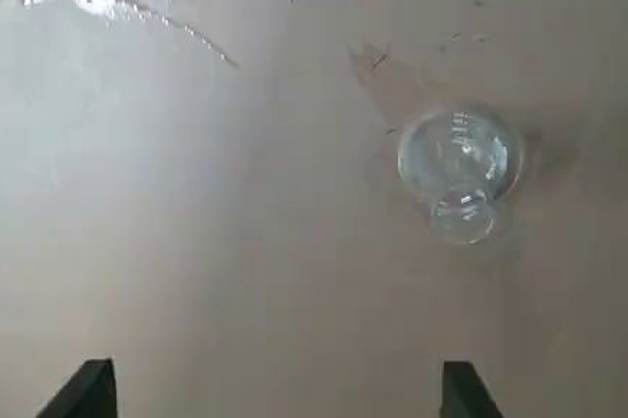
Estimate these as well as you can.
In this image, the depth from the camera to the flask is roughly 44.9cm.
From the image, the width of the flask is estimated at 9.1cm.
